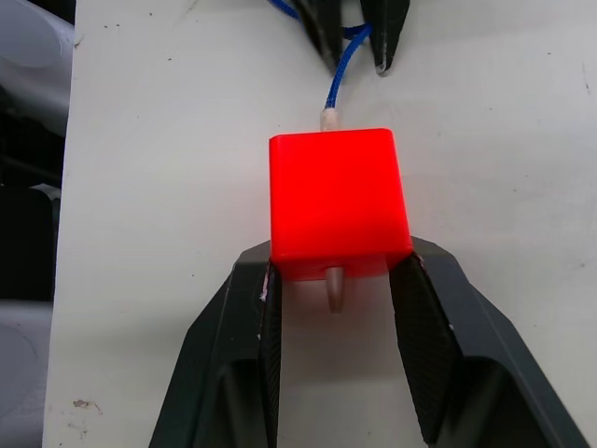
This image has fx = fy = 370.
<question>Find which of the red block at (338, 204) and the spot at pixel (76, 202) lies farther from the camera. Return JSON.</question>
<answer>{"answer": "spot at pixel (76, 202)"}</answer>
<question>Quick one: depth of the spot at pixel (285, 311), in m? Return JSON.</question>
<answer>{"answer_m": 0.093}</answer>
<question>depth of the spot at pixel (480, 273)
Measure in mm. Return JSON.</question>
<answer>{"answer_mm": 95}</answer>
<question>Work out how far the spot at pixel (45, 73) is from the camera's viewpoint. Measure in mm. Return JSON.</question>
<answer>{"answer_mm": 291}</answer>
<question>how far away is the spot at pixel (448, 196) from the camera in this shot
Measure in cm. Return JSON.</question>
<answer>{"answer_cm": 10.2}</answer>
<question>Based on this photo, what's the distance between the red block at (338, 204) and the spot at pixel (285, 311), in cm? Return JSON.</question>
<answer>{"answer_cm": 3.3}</answer>
